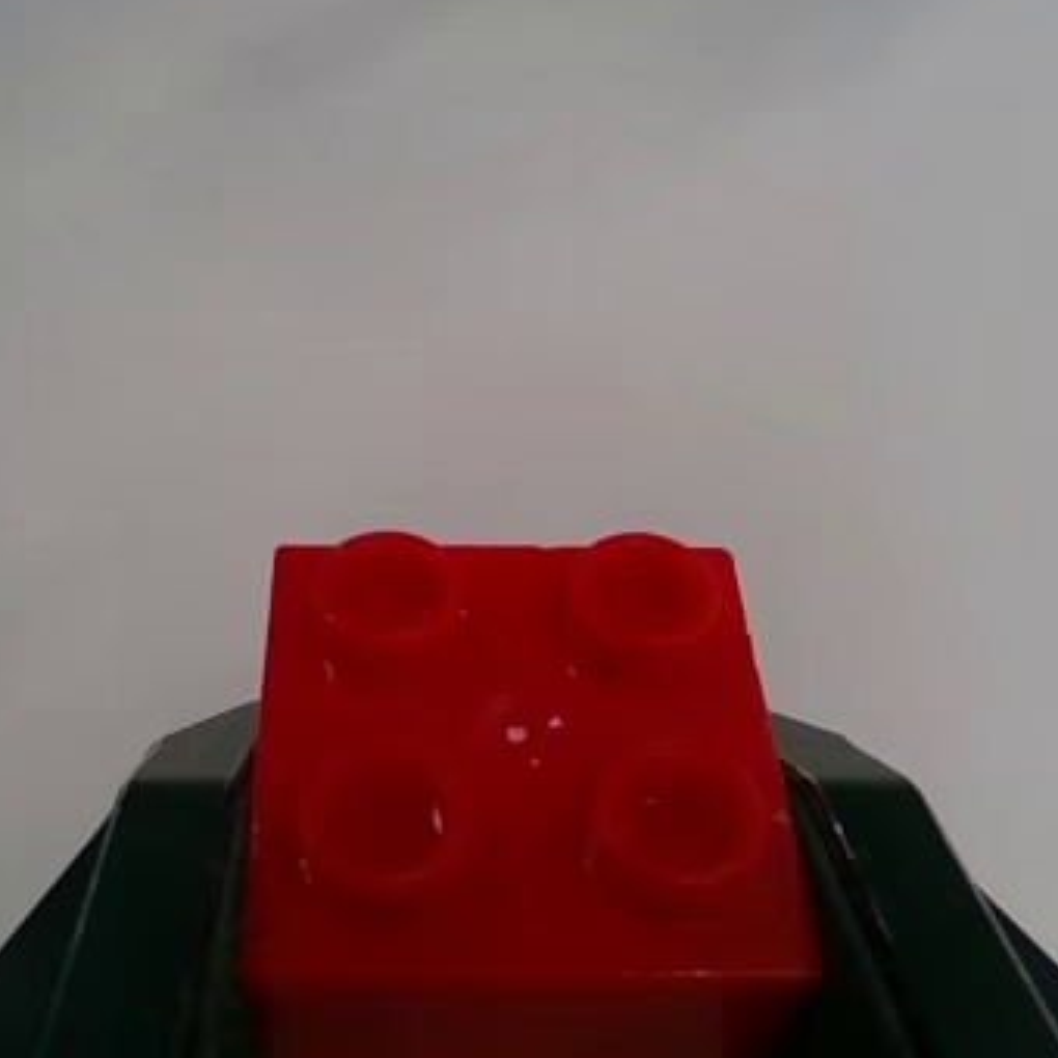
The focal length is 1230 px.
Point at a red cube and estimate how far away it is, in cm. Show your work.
Pixel: (530, 938)
Endpoints: (253, 855), (795, 855)
Size in the image = 795 - 253 = 542 px
True size ≈ 3.1 cm
Depth = focal length × true size / size in the image = 1230 × 3.1 / 542 = 7.0 cm
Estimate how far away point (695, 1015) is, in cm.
6.8
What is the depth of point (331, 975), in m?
0.066
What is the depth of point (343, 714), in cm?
7.6
